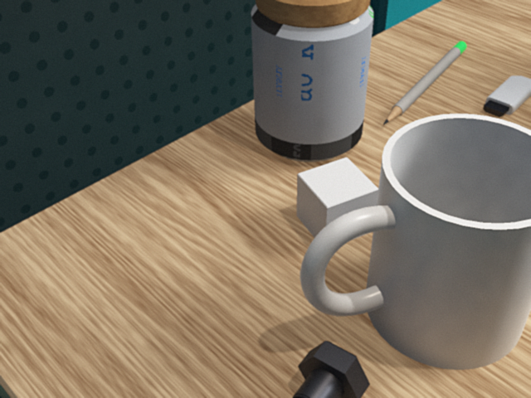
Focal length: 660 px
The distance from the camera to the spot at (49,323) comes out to 30.7 centimetres.
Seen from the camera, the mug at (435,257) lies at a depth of 24.7 centimetres.
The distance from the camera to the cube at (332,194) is 32.8 centimetres.
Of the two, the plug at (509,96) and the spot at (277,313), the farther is the plug at (509,96).
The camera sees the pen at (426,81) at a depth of 45.1 centimetres.
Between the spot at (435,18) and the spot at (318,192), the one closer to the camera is the spot at (318,192).
